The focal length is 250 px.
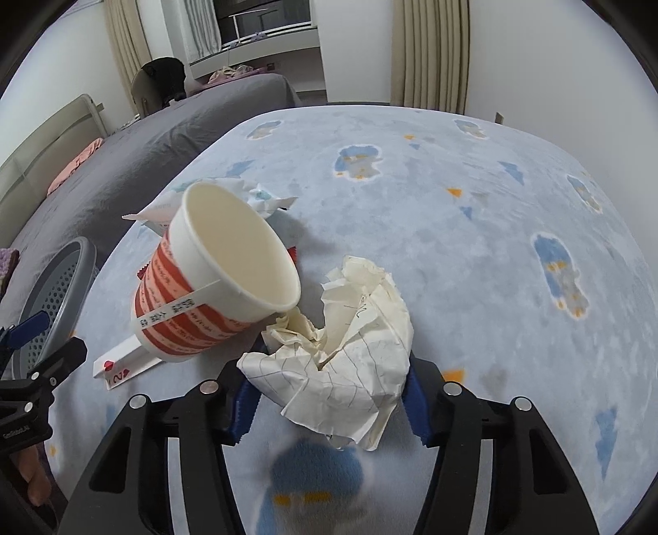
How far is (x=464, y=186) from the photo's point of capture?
0.700ft

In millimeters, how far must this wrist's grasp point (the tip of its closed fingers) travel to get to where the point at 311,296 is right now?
41

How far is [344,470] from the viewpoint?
0.097 m

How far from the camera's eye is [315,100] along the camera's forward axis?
1.872m

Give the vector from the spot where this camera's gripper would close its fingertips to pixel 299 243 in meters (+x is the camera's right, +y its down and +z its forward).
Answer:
(-0.025, -0.065, 0.057)

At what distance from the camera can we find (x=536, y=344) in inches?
4.62

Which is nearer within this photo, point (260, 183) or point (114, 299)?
point (114, 299)

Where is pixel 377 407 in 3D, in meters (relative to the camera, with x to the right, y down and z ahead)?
(0.017, 0.047, 0.085)

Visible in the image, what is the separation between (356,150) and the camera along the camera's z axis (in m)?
0.271

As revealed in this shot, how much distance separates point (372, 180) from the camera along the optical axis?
22.7 cm

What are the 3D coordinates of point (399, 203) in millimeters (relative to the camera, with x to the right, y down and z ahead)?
(58, -67, 203)

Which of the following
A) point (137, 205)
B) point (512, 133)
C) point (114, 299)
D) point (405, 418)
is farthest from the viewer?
point (137, 205)

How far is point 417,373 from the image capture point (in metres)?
0.086

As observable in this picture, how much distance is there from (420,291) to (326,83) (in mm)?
2075

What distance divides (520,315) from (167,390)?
0.233 m

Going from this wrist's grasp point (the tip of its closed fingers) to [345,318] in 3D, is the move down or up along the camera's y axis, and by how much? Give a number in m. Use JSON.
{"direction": "up", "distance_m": 0.020}

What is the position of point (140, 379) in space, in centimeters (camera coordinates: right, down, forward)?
(-13.4, 6.9, 13.0)

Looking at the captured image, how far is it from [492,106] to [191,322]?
57.24 inches

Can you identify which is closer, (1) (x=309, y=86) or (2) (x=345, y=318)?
(2) (x=345, y=318)

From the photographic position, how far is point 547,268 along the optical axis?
0.148 metres

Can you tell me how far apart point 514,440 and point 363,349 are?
0.210 feet

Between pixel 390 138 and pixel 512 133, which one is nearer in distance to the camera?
pixel 390 138

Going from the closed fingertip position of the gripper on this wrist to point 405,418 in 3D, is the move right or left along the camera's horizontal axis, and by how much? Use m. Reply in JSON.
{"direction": "right", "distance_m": 0.036}

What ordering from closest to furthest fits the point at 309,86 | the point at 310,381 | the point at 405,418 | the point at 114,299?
the point at 310,381
the point at 405,418
the point at 114,299
the point at 309,86

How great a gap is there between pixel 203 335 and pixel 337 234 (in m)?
0.123

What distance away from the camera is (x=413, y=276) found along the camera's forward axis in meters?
0.159

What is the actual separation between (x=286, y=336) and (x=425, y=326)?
0.082 m
